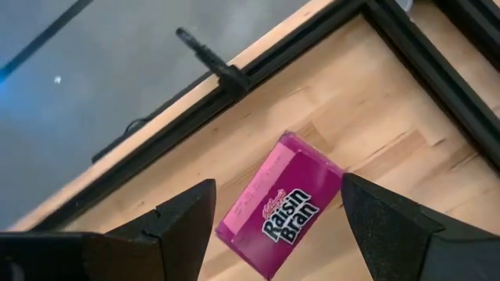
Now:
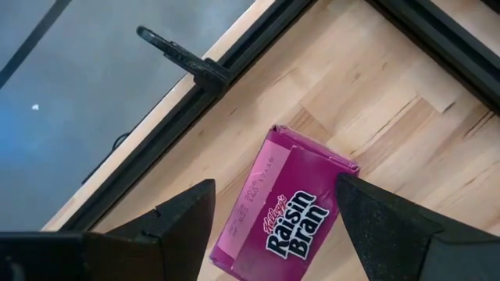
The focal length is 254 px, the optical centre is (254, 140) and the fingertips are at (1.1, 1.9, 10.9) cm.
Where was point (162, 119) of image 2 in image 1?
[184, 111]
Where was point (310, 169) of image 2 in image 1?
[309, 172]
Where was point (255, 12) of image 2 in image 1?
[279, 33]
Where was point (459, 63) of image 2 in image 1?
[452, 106]
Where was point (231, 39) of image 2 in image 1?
[256, 52]
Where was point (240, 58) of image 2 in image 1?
[261, 70]
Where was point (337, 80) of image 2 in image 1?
[344, 102]
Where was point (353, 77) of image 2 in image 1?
[358, 102]
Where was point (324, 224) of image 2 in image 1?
[313, 219]
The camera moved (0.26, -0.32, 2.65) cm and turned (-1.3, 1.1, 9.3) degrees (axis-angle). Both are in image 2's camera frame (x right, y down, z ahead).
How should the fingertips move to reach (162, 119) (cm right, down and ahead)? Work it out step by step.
Same point in image 1: (184, 111)
Lens distortion: small
Corrected for the turn = (184, 111) rotated by (1.3, -1.1, -9.3) degrees = (174, 117)
Disparity in x = 174 - 162 = 12 px
Pixels from centre = 174 - 254 = -80 px
Depth = (focal length * move right - pixels from centre * move ahead) / disparity = (254 * 0.26 - (-80) * 2.65) / 12 = (66.04 - (-212)) / 12 = 278.04 / 12 = 23.2 cm
Right of the camera = (x - centre x) * depth / focal length = (162 - 254) * 23.2 / 254 = -8.4 cm
Down from the camera = (y - centre y) * depth / focal length = (119 - 140) * 23.2 / 254 = -1.9 cm
Offset = (right, down, depth) - fingertips = (-8.4, -1.9, 23.2) - (1.1, 1.9, 10.9) = (-9.5, -3.8, 12.3) cm
Would the fingertips close on that exact spot? no
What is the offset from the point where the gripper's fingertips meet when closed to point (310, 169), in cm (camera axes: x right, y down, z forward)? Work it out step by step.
Same point in image 1: (309, 172)
Lens distortion: small
Corrected for the turn = (309, 172) rotated by (1.3, -1.1, -9.3) degrees = (308, 157)
Disparity in y = 157 - 169 = -12 px
Pixels from centre = 157 - 140 = 17 px
Depth = (focal length * move down - pixels from centre * move ahead) / disparity = (254 * (-0.32) - 17 * 2.65) / (-12) = (-81.28 - 45.05) / (-12) = -126.33 / (-12) = 10.5 cm
Right of the camera = (x - centre x) * depth / focal length = (310 - 254) * 10.5 / 254 = 2.3 cm
Down from the camera = (y - centre y) * depth / focal length = (169 - 140) * 10.5 / 254 = 1.2 cm
Offset = (right, down, depth) - fingertips = (2.3, 1.2, 10.5) - (1.1, 1.9, 10.9) = (1.2, -0.7, -0.4) cm
Would the fingertips close on that exact spot? yes
